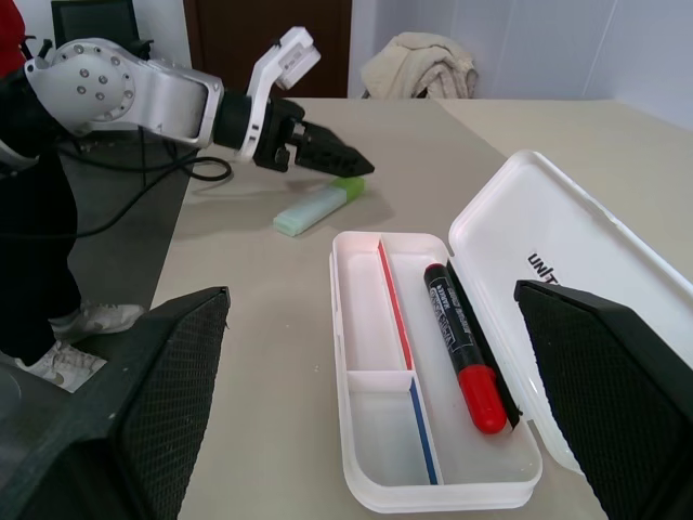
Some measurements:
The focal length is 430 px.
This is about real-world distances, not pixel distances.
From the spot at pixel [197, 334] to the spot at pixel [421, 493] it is 5.9 inches.
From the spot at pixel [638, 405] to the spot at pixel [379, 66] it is 54.1 inches.
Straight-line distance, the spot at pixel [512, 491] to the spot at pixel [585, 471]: 5.3 inches.
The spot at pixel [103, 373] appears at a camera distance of 2.5 inches.
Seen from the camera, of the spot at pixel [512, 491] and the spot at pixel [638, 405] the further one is the spot at pixel [512, 491].
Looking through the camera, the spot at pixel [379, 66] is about 51.0 inches away.
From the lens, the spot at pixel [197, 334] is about 3.2 inches away.
